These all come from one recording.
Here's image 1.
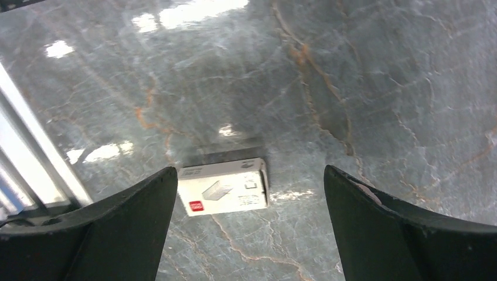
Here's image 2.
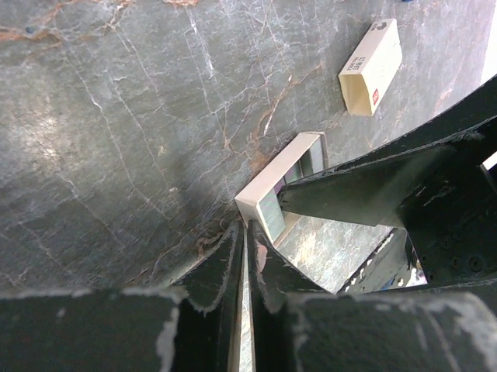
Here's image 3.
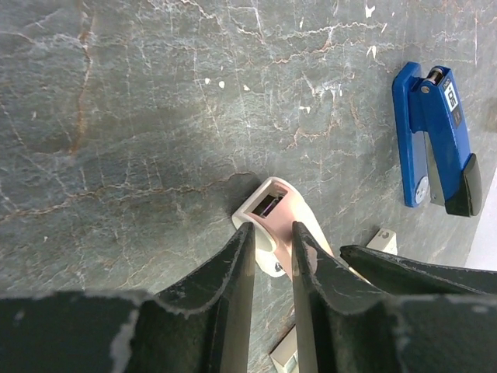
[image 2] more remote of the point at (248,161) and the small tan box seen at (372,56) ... the small tan box seen at (372,56)
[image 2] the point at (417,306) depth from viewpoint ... 3.3 centimeters
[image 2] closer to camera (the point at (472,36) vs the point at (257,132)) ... the point at (257,132)
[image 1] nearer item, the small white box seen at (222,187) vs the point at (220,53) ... the point at (220,53)
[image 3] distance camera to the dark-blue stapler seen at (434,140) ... 25.2 centimeters
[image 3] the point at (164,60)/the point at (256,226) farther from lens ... the point at (256,226)
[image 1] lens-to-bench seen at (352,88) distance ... 13.9 centimeters
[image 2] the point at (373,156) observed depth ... 14.5 centimeters
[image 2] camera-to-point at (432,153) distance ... 13.8 centimeters
